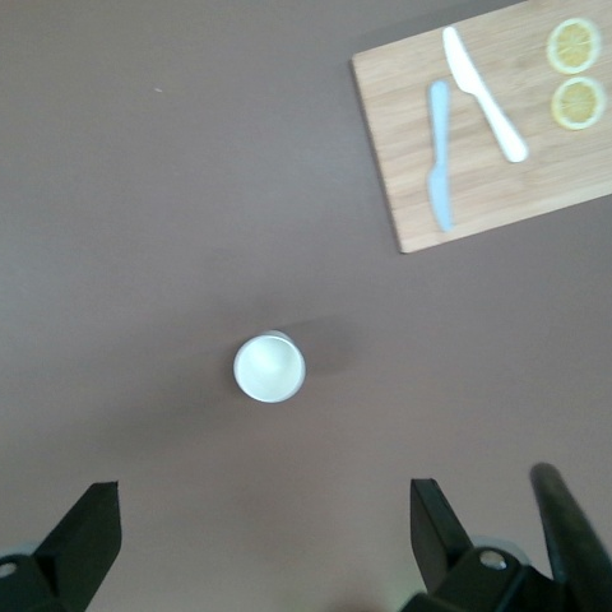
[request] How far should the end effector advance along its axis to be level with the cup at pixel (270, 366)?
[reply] About 40.5 centimetres
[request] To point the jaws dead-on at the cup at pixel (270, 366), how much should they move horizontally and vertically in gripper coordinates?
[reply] Left 1.6 centimetres, then down 5.5 centimetres
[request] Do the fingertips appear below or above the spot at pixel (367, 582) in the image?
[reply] Above
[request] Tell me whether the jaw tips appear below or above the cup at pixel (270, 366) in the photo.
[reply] Below
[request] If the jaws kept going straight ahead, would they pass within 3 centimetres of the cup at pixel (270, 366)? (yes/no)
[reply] No
